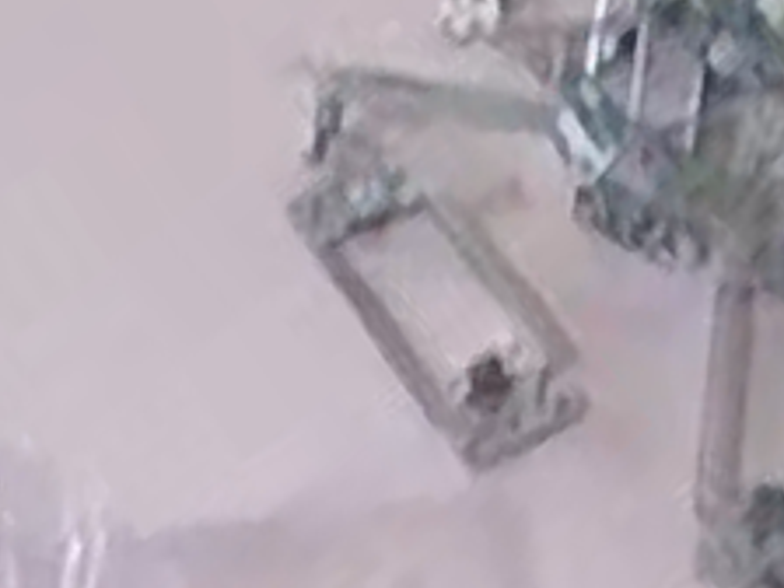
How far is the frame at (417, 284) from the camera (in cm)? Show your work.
Edge pixels: (322, 96), (564, 429)
Real span ≈ 10.8 cm
Apparent span = √((564 - 322)² + (429 - 96)²) = 412 px
Focal length ≈ 2240 px
Distance = focal length · real span / apparent span = 2240 · 10.8 / 412 = 58.7 cm
